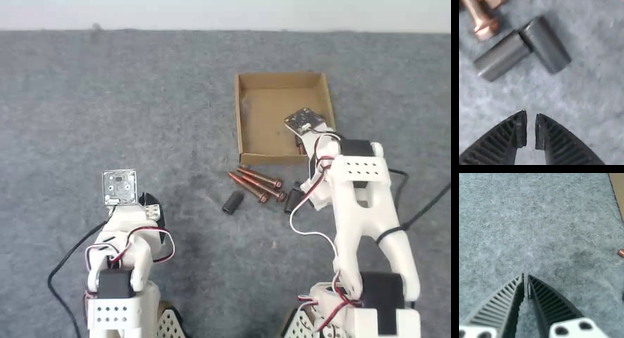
Input: Report the depth value at the spot at [519, 162]. Tell me briefly.
Output: Depth: 0.192m.
Input: how far past the spot at [511, 123] is the spot at [569, 63], depth-wise
Tell me briefly.
Output: Around 0.042m deeper.
Input: Would you say the spot at [532, 99] lies more than 0.079m from where the camera is? Return a boolean.
Output: True
